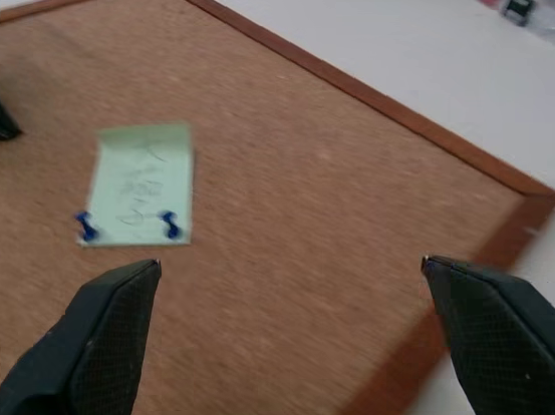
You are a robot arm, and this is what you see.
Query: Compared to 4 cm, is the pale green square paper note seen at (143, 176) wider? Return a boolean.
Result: true
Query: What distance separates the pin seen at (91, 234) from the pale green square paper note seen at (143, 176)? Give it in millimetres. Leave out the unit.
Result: 44
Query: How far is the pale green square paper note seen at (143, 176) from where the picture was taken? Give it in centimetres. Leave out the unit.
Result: 20.6
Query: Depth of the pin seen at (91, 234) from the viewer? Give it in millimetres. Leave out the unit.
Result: 178
